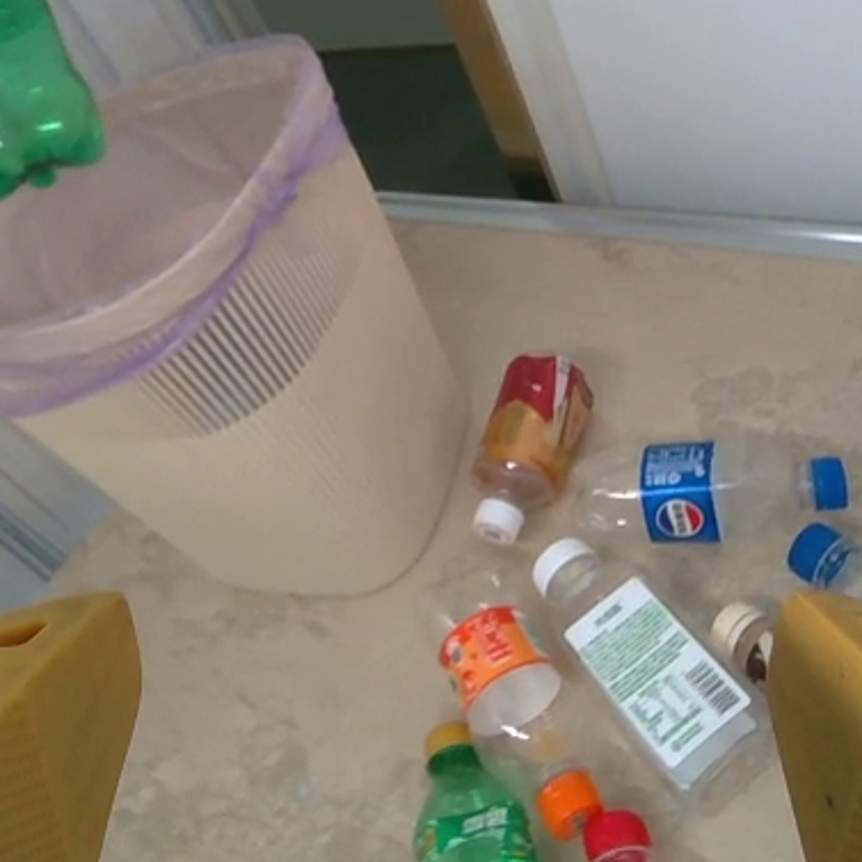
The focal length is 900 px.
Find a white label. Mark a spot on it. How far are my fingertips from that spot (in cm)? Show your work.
Where the fingertips would meet: pixel (454, 634), depth ≈ 9.4 cm
White label: pixel (668, 687), depth ≈ 45.8 cm
Ahead = object depth - fingertip depth = 45.8 - 9.4 = 36.4 cm
Right of the fingertips ≈ 11.2 cm
Down from the fingertips ≈ 15.9 cm
Distance = √(ahead² + right² + down²) = √(36.4² + 11.2² + 15.9²) = 41.3 cm
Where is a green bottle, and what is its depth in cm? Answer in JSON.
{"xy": [12, 110], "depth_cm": 35.6}
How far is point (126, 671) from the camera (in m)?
0.093
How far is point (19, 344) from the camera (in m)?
0.418
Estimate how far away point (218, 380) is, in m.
0.448
